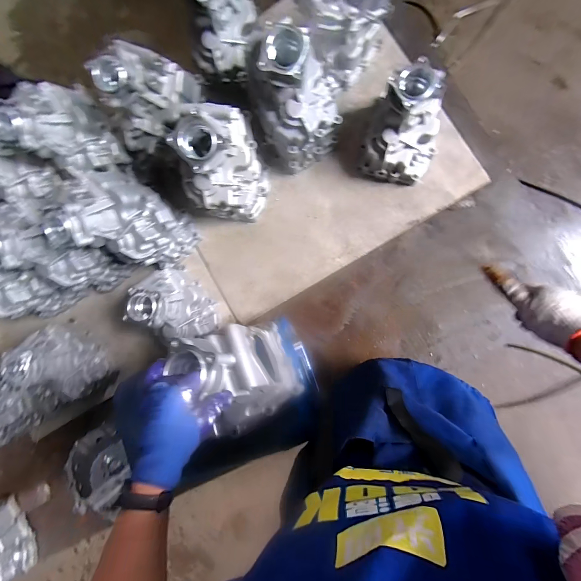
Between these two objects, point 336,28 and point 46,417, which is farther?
point 46,417

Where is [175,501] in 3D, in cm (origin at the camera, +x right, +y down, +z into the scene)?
(-53.2, 97.9, 137.1)

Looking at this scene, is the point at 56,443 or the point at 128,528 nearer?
the point at 128,528

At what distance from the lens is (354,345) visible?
0.85m

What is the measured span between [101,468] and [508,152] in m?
1.83

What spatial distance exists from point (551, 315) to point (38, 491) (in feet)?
4.70

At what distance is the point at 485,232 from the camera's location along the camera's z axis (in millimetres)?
796

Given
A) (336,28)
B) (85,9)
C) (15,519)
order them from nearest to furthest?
(336,28)
(15,519)
(85,9)

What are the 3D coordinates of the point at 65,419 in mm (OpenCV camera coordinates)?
(-753, 434, 991)

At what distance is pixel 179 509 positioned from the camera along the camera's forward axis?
1.35 m

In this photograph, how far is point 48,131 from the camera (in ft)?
2.38

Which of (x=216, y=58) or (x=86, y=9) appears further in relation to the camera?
(x=86, y=9)

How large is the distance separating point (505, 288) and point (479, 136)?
0.60 metres

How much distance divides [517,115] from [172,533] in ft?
7.55

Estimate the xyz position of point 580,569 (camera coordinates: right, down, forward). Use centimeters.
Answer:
(14.3, 13.7, 14.6)

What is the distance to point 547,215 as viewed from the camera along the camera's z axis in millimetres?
1150

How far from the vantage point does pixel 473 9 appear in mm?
1207

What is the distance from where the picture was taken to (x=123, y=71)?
0.62 meters

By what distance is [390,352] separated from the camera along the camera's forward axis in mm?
829

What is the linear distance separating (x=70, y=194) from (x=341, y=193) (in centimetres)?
66.7

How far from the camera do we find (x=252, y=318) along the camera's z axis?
891mm

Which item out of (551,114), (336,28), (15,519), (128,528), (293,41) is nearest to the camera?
(128,528)

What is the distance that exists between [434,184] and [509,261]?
290 millimetres
